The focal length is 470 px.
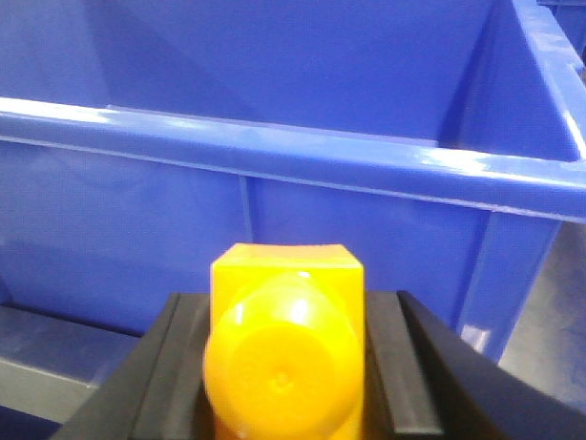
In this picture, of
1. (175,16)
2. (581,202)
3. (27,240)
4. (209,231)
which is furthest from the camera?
(175,16)

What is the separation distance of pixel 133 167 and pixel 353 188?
0.360ft

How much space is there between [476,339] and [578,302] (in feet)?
0.483

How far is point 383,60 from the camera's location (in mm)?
481

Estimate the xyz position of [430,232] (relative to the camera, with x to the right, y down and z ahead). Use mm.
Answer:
(59, 5, 205)

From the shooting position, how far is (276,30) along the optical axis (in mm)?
491

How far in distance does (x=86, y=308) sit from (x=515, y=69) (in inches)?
12.43

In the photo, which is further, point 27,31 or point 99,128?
point 27,31

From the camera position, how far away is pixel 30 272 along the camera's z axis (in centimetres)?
30.5

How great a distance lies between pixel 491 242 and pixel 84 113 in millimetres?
185

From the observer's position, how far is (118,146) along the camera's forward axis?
20.6 centimetres

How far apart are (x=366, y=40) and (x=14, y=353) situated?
403mm

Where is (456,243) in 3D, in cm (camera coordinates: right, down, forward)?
(7.0, 1.0, 20.5)

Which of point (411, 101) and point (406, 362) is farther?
point (411, 101)

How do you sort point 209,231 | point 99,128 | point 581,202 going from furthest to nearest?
1. point 209,231
2. point 99,128
3. point 581,202

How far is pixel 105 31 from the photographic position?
54.3cm

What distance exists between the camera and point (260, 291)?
0.088 metres

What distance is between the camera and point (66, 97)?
53.0 centimetres

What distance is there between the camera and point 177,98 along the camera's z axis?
0.573 metres

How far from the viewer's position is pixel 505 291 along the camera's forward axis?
213 mm

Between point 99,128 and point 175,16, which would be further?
point 175,16

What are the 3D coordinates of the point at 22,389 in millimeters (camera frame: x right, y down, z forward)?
(-169, 106, 300)

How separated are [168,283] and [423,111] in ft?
1.133
